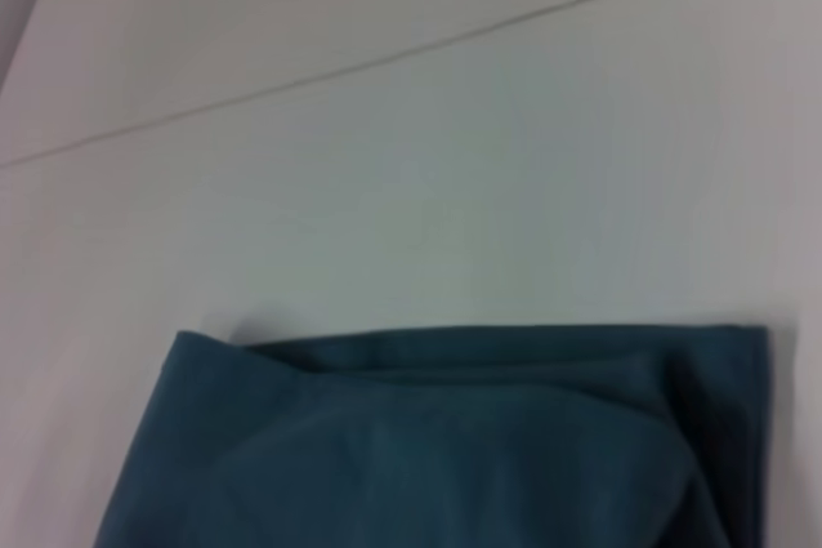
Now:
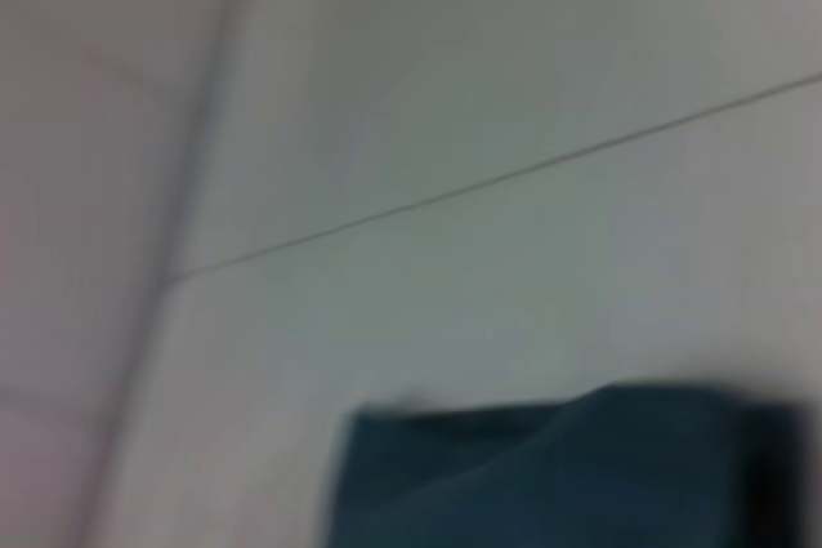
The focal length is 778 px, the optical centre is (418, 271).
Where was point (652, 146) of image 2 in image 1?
[561, 34]
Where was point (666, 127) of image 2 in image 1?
[579, 12]
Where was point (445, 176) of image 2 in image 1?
[299, 67]
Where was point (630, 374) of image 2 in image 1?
[528, 304]
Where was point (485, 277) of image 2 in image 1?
[347, 188]
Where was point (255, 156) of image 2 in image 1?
[56, 41]
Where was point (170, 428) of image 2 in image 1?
out of view
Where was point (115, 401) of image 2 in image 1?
out of view
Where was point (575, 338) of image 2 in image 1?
[459, 261]
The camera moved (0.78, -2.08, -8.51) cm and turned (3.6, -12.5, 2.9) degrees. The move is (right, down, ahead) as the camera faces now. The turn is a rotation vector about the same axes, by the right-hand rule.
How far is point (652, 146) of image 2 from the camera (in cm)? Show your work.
Match in image 1: (561, 34)
Lens distortion: small
With the camera's turn undone = (561, 34) rotated by (-3.6, 12.5, -2.9) degrees = (730, 61)
Shift in y = 61 - 146 = -85 px
Pixels from centre = 61 - 271 = -210 px
Depth = (focal length * move down - pixels from centre * move ahead) / shift = (778 * (-2.08) - (-210) * (-8.51)) / (-85) = (-1618.24 - 1787.1) / (-85) = -3405.34 / (-85) = 40.1 cm
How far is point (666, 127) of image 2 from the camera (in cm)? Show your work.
Match in image 1: (579, 12)
Lens distortion: small
With the camera's turn undone = (579, 12) rotated by (-3.6, 12.5, -2.9) degrees = (749, 37)
Shift in y = 37 - 127 = -90 px
Pixels from centre = 37 - 271 = -234 px
Depth = (focal length * move down - pixels from centre * move ahead) / shift = (778 * (-2.08) - (-234) * (-8.51)) / (-90) = (-1618.24 - 1991.34) / (-90) = -3609.58 / (-90) = 40.1 cm
